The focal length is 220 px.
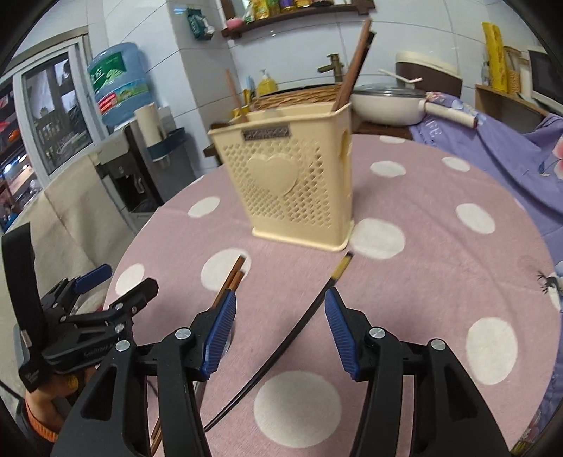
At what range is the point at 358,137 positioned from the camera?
1.734 ft

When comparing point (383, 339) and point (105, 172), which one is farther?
point (105, 172)

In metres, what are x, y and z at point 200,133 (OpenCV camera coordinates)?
(-0.358, -0.459, 0.832)

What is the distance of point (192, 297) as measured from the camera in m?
0.242

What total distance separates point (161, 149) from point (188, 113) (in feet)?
0.729

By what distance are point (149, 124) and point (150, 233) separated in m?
0.521

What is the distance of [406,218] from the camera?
258mm

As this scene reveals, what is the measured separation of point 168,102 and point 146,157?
295 millimetres

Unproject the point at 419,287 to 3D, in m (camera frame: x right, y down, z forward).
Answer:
(0.140, 0.051, 0.182)

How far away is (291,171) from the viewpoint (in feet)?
0.644

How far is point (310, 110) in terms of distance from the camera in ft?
0.679

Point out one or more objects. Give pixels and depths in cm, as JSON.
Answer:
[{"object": "pink polka-dot cloth", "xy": [439, 228], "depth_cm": 22.8}, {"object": "black chopstick", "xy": [282, 347], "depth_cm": 17.4}]

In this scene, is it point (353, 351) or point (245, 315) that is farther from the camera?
point (245, 315)

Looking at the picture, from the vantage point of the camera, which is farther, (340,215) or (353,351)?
(340,215)

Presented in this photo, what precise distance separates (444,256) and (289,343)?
0.196m

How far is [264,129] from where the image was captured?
0.176m

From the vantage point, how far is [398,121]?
21.15 inches

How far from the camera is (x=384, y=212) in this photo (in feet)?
0.906
